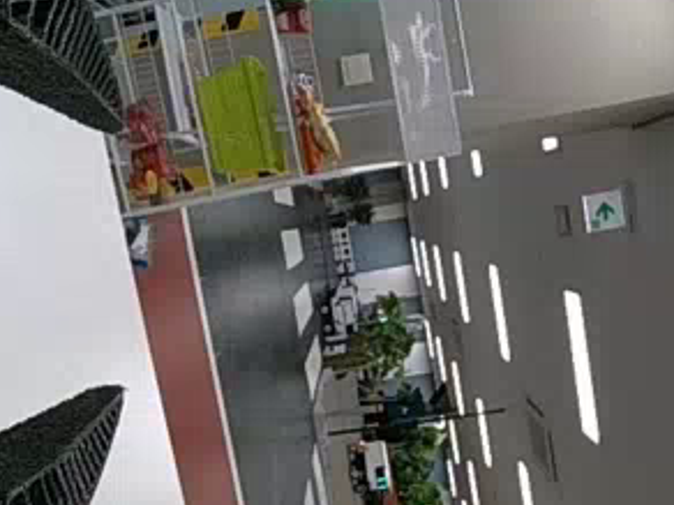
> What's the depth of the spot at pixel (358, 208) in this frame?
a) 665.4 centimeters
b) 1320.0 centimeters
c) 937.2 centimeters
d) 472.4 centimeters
a) 665.4 centimeters
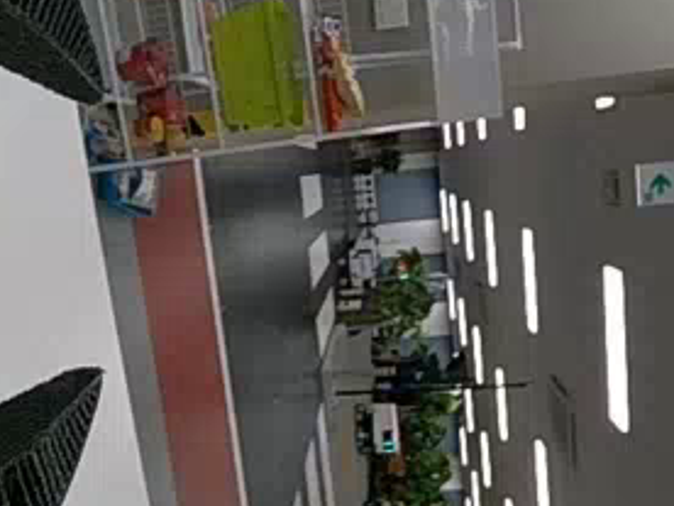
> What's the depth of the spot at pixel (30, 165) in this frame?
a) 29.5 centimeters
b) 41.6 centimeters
b) 41.6 centimeters
